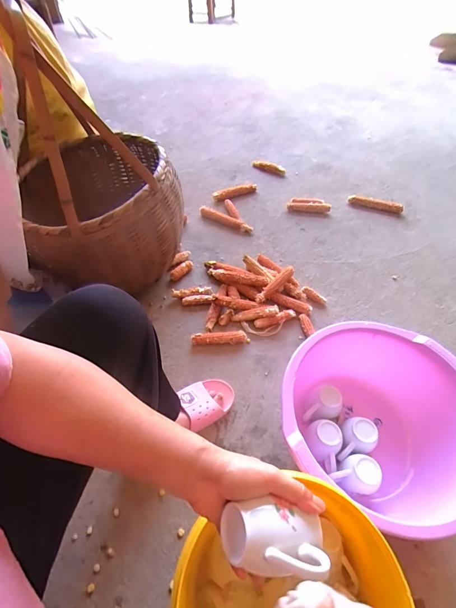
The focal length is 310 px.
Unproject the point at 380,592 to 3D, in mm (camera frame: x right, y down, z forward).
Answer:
(178, 338, 365)

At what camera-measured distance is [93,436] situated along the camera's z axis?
0.264 meters

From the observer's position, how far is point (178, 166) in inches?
50.74

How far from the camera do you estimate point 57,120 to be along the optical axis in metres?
0.786

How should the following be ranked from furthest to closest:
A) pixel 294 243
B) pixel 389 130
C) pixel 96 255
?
pixel 389 130 > pixel 294 243 > pixel 96 255

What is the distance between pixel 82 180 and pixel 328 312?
32.26 inches

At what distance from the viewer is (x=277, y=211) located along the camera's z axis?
115.9 centimetres

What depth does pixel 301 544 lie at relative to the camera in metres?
0.278

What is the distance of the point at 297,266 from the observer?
997 mm

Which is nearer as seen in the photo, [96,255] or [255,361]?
[96,255]

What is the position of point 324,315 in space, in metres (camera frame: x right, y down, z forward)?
(0.275, 0.033, 0.892)

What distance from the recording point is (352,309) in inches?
35.66

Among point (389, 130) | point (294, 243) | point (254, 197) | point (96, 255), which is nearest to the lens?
point (96, 255)

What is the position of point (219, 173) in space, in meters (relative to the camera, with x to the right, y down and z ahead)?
(-0.034, -0.540, 1.291)

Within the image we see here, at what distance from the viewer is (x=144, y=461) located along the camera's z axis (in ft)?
0.907

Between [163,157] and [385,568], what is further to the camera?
[163,157]

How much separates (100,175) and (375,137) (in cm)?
130.6

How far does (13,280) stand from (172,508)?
0.537 metres

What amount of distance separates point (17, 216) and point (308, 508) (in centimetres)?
57.8

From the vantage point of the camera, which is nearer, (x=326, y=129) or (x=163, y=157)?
(x=163, y=157)

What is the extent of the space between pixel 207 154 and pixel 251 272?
0.717m

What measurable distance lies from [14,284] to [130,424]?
0.491 m

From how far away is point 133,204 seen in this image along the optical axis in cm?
63.1
